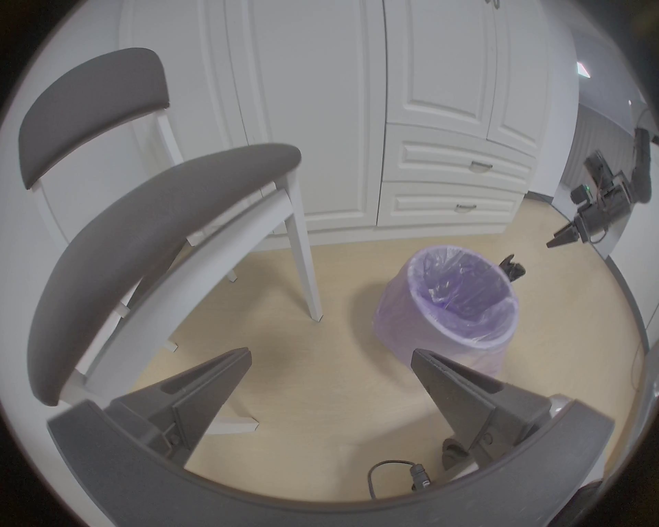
> How far back from the lens is point x=303, y=347?
a. 0.274 m b. 0.450 m
b.
> From the camera, how far is point x=218, y=128?
a. 0.175 m b. 0.382 m
b.
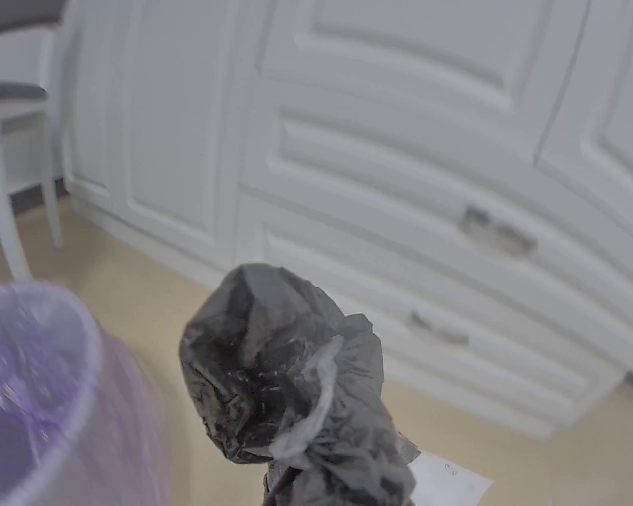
> How far back from the lens is point x=505, y=361?
a. 0.211 m b. 0.360 m c. 0.124 m d. 0.073 m
b.
> From the camera, how far is point x=363, y=138?
a. 0.154 m b. 0.338 m
b.
